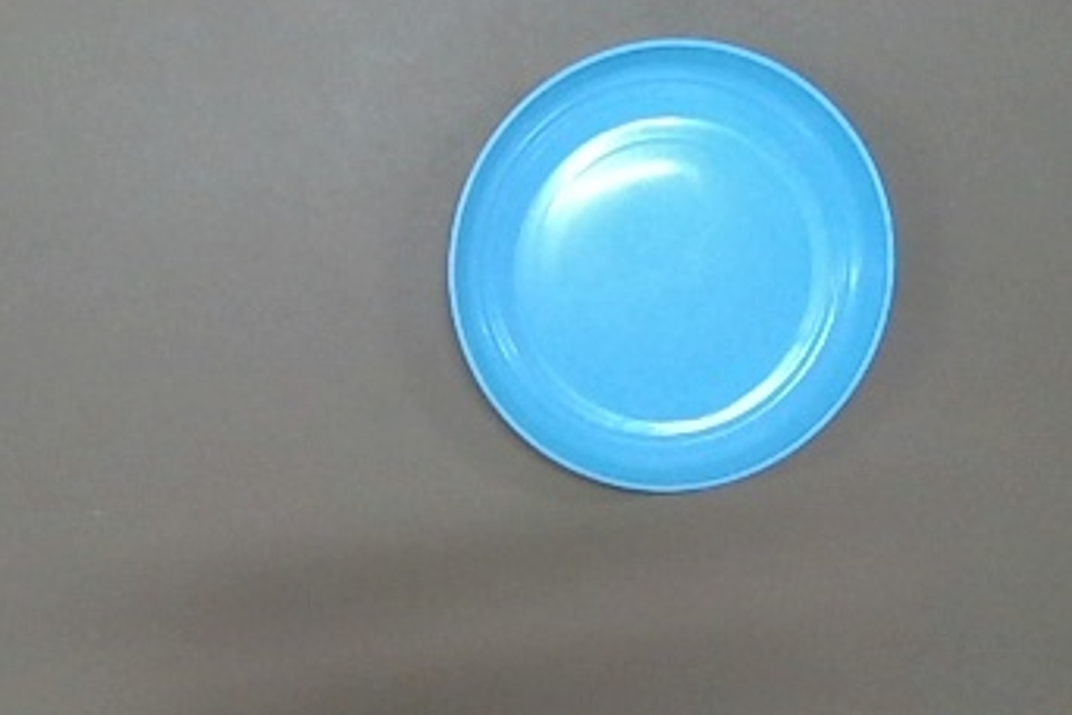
Set the gripper width for the empty blue plate: how wide is it? Tell me briefly. My estimate is 19.9 cm.
Estimate depth: the empty blue plate. Tell me briefly. Looks like 54.8 cm.
